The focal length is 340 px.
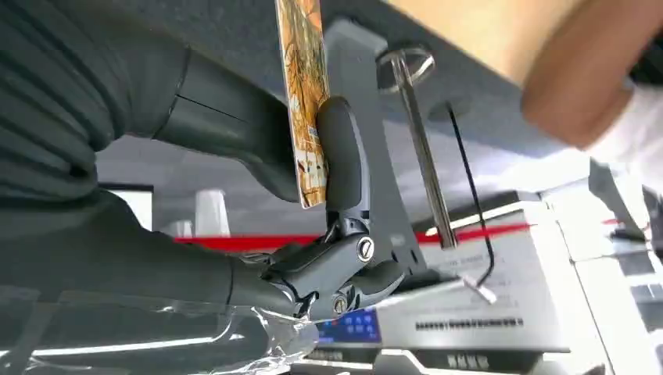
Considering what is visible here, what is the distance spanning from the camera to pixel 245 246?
90.6cm

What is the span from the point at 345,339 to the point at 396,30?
737.9cm

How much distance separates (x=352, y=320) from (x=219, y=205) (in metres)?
5.575

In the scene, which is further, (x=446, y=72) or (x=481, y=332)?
(x=481, y=332)

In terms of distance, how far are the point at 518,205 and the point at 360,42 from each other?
14.789 feet

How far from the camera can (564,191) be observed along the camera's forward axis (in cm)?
534.6

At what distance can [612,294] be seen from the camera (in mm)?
4914

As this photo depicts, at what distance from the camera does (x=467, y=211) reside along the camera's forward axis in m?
5.445

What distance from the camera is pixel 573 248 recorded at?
17.386ft

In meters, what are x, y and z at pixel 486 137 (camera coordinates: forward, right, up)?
(2.862, 1.312, 0.442)

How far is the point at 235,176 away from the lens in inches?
107.71

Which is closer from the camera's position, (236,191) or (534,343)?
(236,191)

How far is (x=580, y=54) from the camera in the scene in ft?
1.298

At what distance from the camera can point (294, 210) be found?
404.5cm

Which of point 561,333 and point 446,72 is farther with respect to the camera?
point 561,333

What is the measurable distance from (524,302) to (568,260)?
111.2 cm

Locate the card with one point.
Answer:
(304,101)

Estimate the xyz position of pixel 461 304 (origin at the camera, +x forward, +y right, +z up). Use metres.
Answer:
(5.535, 2.128, -1.884)
